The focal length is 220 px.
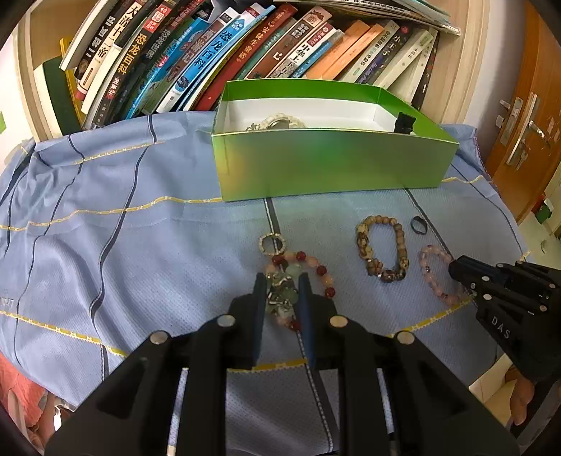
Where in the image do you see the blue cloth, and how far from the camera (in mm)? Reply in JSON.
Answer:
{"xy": [138, 246], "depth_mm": 174}

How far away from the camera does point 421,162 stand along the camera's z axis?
8.01 inches

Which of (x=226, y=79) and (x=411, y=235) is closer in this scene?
(x=411, y=235)

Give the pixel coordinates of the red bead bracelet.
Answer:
(319, 269)

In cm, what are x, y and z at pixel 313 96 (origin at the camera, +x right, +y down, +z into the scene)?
(5.5, -21.9, 32.1)

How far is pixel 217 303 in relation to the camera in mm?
147

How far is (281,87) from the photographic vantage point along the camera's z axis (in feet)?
0.990

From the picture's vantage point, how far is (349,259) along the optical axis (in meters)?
0.176

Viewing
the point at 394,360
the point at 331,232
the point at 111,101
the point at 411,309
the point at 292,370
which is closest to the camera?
the point at 394,360

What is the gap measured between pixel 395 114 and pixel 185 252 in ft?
1.206

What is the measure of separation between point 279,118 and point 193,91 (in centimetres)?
17.1

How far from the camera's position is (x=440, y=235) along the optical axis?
194 mm

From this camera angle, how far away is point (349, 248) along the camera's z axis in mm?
183

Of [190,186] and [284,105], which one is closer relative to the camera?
[190,186]

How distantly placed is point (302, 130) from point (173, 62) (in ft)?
0.903

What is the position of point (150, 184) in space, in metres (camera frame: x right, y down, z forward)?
(-0.156, -0.051, 0.228)

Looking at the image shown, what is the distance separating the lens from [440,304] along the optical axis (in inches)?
5.73

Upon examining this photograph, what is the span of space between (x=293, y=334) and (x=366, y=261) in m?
0.085

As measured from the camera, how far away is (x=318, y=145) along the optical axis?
0.175 meters
